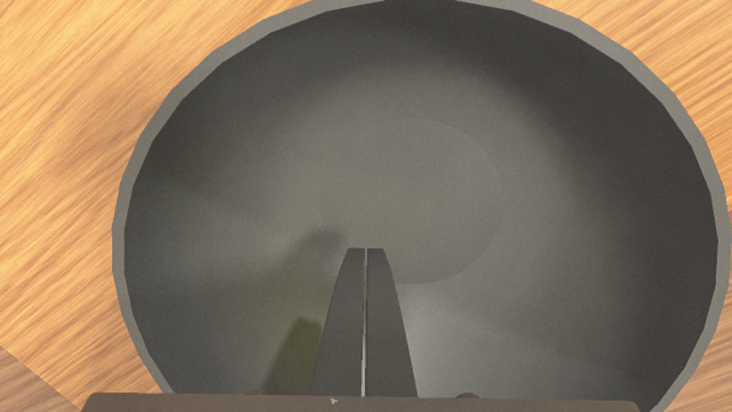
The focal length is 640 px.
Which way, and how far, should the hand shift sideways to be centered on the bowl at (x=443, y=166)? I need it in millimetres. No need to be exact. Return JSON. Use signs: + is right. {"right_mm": 24}
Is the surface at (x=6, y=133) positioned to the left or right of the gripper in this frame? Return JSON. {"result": "left"}
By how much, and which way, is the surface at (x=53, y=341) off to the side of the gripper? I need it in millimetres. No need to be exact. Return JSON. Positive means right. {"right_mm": -120}
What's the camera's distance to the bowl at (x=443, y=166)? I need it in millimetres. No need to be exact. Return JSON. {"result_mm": 200}
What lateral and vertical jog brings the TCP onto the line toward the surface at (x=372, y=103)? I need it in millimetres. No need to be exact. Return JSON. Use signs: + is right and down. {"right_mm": 2, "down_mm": -32}
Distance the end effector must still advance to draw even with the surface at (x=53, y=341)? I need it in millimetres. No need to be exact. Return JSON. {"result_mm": 45}
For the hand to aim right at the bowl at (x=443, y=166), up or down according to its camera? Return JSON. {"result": "up"}
